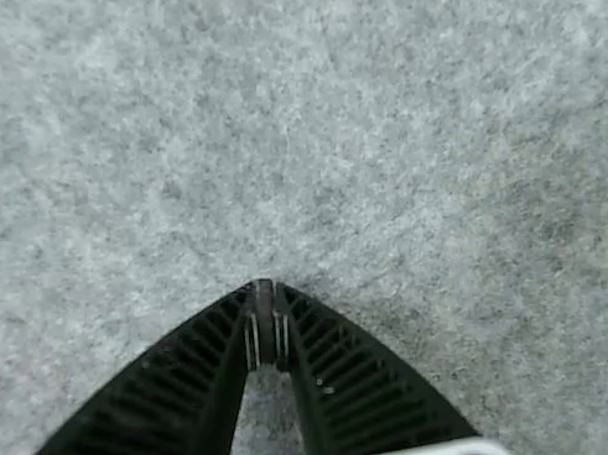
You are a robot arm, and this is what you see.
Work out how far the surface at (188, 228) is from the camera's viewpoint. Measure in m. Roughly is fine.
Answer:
0.13
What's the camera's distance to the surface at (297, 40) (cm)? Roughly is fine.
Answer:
12
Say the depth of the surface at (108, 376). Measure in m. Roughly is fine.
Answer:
0.13
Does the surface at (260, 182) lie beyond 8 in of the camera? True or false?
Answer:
False
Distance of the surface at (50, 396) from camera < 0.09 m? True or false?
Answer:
False
